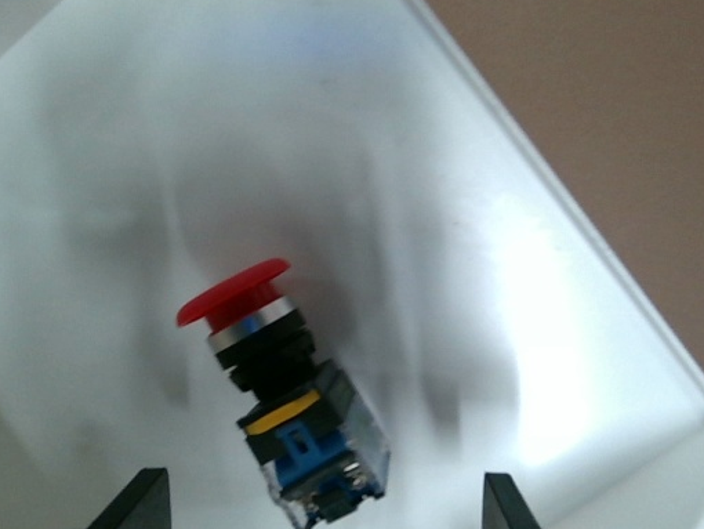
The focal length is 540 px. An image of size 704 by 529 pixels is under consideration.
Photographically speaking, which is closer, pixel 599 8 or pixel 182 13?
pixel 182 13

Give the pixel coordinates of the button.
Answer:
(283,399)

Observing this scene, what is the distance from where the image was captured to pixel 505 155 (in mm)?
175

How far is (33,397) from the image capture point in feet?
0.635

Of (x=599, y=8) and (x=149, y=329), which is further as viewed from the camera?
(x=599, y=8)

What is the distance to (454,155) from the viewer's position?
17.7 cm

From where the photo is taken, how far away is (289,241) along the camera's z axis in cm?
18.2

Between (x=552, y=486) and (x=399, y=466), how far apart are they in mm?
54

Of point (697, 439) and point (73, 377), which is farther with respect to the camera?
point (73, 377)

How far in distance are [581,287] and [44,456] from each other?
0.658ft

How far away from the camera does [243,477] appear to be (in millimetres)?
188

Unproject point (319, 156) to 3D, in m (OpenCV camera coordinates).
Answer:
(-0.011, -0.036, 0.180)

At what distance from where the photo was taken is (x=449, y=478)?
0.603 ft

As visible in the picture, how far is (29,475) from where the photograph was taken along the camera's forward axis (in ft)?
0.642

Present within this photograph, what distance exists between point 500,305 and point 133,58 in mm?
148

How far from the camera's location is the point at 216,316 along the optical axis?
0.155 m

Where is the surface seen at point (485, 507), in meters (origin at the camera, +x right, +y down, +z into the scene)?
(0.036, 0.065, 0.139)

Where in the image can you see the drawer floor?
[501, 220]

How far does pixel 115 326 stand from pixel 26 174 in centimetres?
6.0
